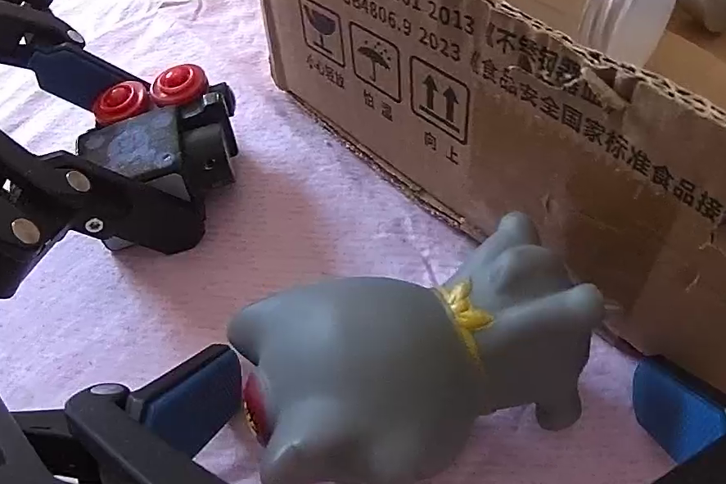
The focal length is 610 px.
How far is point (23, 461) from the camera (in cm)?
6.1
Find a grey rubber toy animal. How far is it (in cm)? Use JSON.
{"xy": [370, 382], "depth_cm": 10.7}
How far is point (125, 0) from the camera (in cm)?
26.8
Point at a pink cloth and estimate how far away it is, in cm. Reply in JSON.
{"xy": [33, 345], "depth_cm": 14.9}
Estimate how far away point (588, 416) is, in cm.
14.4
